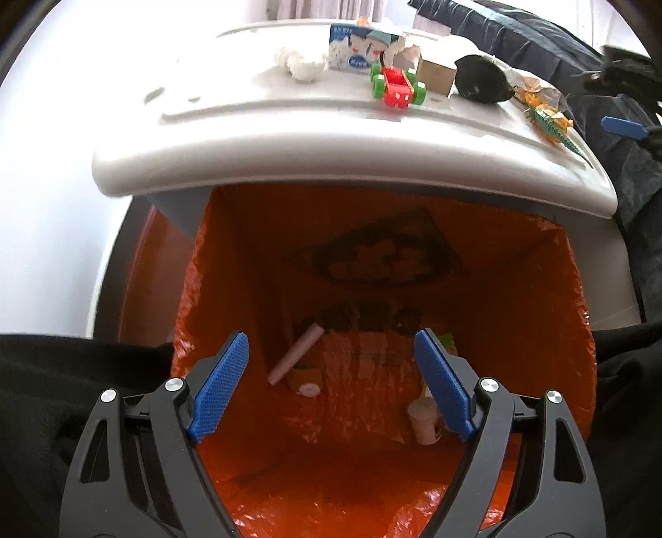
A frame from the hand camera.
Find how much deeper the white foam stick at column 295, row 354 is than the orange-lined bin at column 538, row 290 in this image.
~16.0 centimeters
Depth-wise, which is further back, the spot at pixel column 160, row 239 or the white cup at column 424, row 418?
the spot at pixel column 160, row 239
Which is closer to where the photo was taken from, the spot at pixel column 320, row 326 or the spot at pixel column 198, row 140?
the spot at pixel column 198, row 140
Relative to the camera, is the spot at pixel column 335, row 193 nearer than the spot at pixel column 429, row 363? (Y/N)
N
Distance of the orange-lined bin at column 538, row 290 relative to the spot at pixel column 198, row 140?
~36.2 centimeters
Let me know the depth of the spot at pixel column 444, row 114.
~17.5 centimeters
